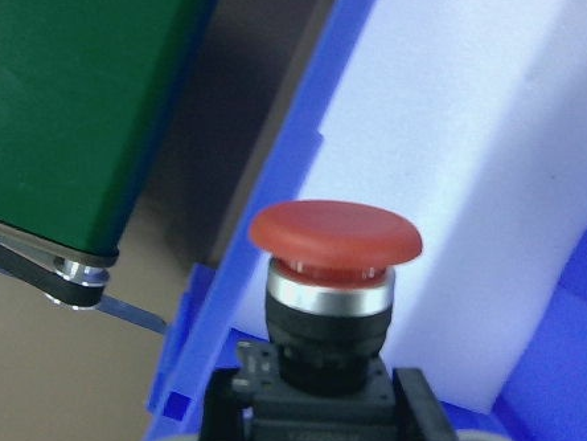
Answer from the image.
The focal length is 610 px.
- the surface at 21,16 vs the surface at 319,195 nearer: the surface at 21,16
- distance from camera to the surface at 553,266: 34 centimetres
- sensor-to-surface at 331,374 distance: 14 centimetres
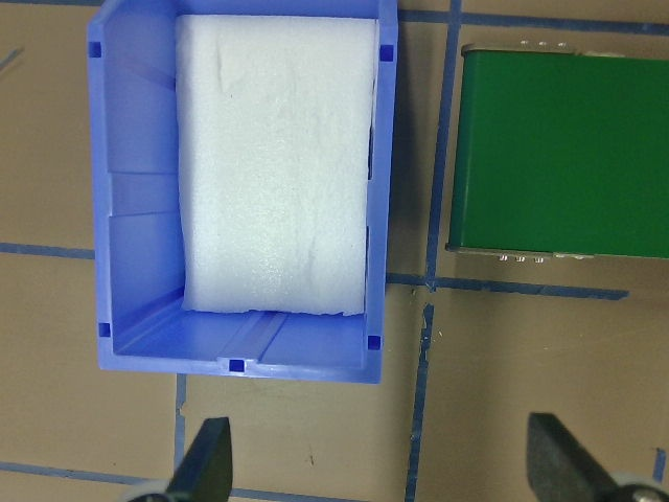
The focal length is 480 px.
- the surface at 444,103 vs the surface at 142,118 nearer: the surface at 142,118
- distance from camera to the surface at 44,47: 45 centimetres
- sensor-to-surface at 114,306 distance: 34 centimetres
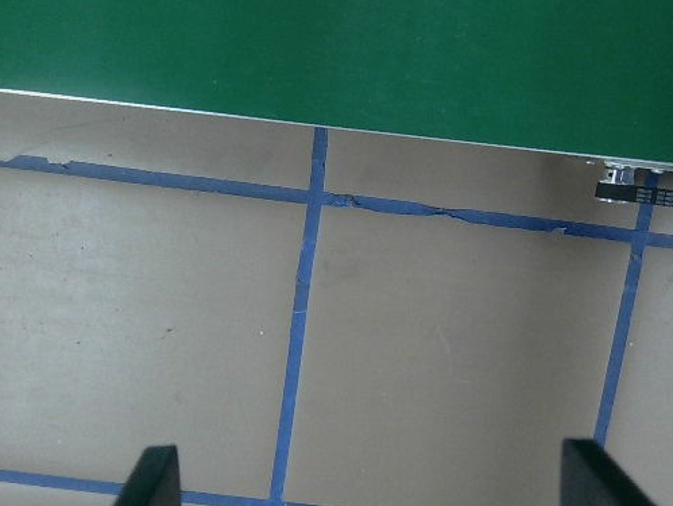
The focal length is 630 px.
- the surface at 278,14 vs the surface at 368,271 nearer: the surface at 278,14
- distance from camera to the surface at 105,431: 48 centimetres
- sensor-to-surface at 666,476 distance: 50 centimetres
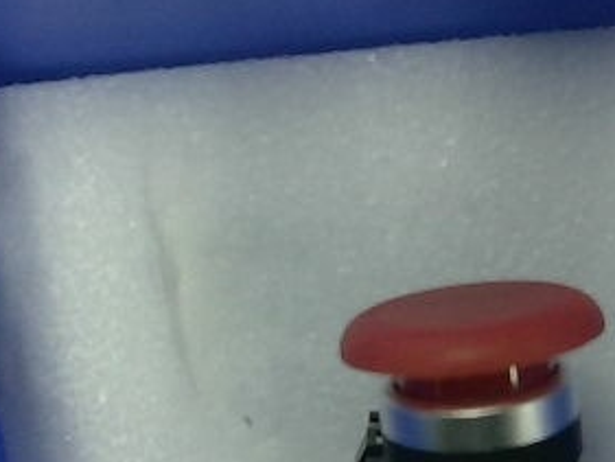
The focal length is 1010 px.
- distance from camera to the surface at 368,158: 19 centimetres
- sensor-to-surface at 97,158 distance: 19 centimetres
